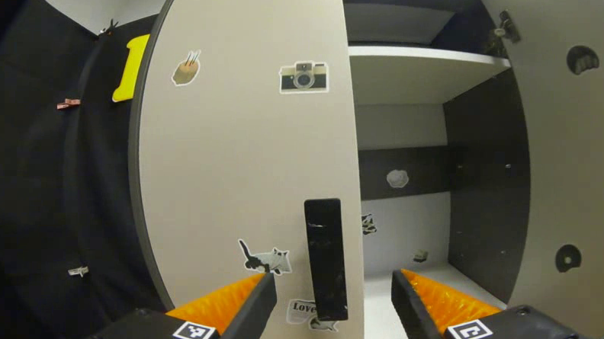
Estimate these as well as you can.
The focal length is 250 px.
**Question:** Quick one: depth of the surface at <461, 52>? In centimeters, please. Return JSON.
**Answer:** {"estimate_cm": 23.8}

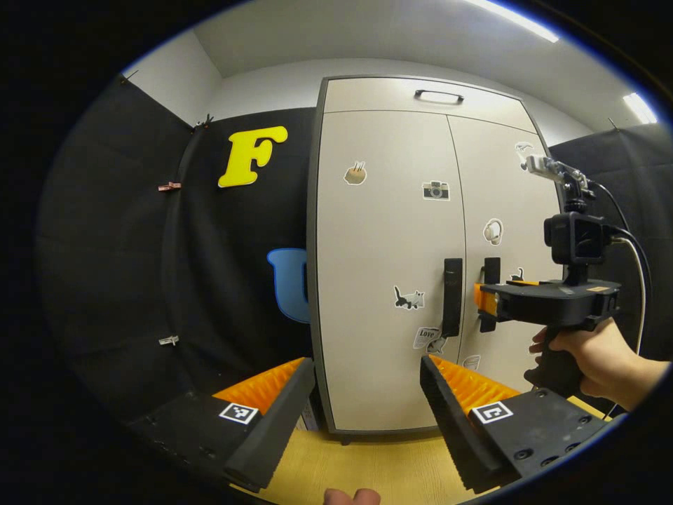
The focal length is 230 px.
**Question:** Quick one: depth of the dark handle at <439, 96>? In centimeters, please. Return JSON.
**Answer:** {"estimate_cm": 35.0}

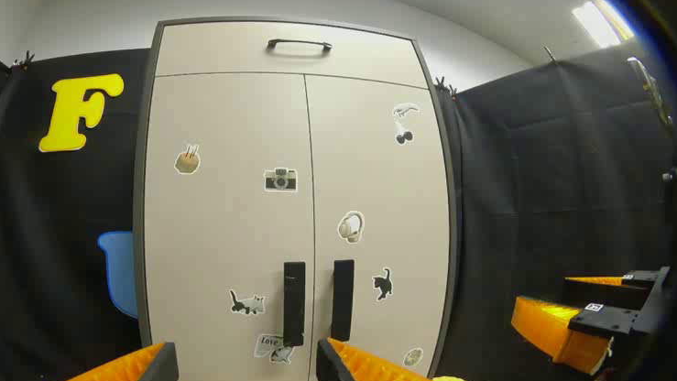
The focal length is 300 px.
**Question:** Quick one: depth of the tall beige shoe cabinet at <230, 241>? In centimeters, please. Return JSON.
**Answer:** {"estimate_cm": 39.1}

